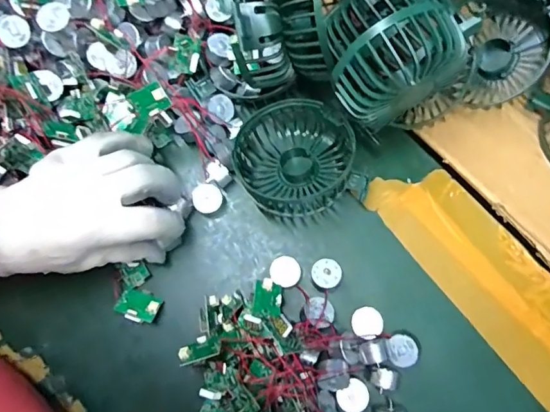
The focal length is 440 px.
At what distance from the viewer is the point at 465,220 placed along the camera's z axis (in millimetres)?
351

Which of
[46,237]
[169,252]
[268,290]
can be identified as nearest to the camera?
[46,237]

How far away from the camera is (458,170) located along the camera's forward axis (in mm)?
339

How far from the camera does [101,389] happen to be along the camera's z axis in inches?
13.25

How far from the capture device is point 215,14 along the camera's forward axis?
365 mm

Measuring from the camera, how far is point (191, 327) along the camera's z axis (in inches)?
13.74

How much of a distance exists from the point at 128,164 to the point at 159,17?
135 mm

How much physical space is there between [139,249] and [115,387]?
0.341ft

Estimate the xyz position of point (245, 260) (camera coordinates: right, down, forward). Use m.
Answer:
(-0.024, 0.044, 0.357)

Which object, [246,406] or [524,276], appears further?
[524,276]

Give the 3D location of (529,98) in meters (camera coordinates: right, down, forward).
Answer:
(0.204, -0.086, 0.338)

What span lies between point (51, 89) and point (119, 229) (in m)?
0.155

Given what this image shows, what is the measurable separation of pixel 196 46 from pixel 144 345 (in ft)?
0.783

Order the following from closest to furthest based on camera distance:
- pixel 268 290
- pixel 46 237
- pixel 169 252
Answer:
pixel 46 237
pixel 268 290
pixel 169 252

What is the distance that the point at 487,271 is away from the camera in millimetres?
345

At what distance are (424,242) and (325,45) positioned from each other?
0.174 metres

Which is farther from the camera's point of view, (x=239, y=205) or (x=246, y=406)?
(x=239, y=205)

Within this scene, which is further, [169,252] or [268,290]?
[169,252]

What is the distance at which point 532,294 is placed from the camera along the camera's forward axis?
0.336 metres

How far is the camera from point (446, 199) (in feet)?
1.164

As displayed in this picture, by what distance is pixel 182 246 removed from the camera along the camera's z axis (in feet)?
1.178

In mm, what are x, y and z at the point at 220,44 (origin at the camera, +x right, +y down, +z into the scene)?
(-44, -129, 359)

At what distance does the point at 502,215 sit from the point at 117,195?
280 millimetres
